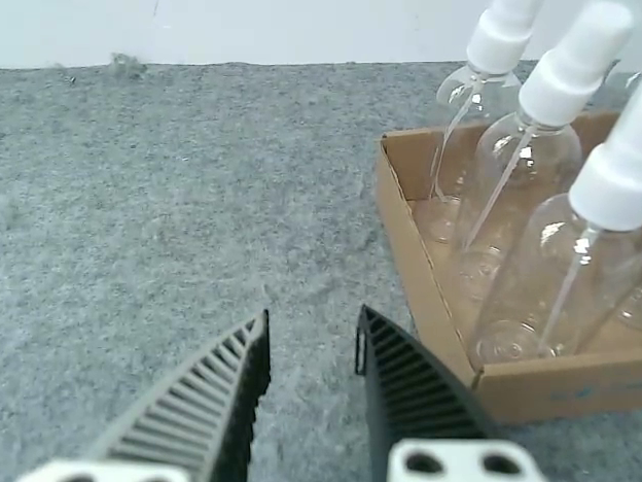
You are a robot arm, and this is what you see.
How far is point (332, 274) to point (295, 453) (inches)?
about 3.8 inches

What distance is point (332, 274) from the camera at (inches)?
about 10.5 inches

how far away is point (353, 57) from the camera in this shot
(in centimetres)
about 44.7 centimetres

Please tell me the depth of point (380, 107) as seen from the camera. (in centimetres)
about 38.1 centimetres

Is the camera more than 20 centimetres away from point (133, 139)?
yes

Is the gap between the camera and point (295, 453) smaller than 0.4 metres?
yes

